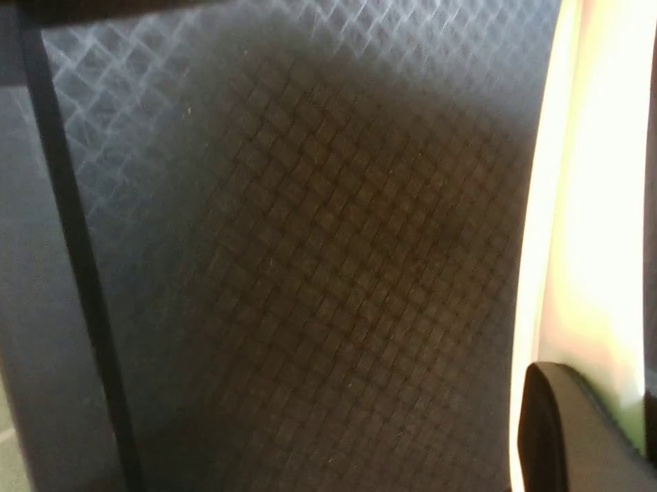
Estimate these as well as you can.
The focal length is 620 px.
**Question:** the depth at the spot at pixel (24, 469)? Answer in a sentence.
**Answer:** Measured from the camera, the spot at pixel (24, 469) is 20.3 cm away.

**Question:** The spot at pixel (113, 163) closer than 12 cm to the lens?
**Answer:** No

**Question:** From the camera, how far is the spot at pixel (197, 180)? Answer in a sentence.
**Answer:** Relative to the camera, the spot at pixel (197, 180) sits at a depth of 23.2 cm.

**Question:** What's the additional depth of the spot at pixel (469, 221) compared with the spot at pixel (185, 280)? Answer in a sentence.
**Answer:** Along the optical axis, the spot at pixel (469, 221) lies beyond the spot at pixel (185, 280) by 8.7 cm.

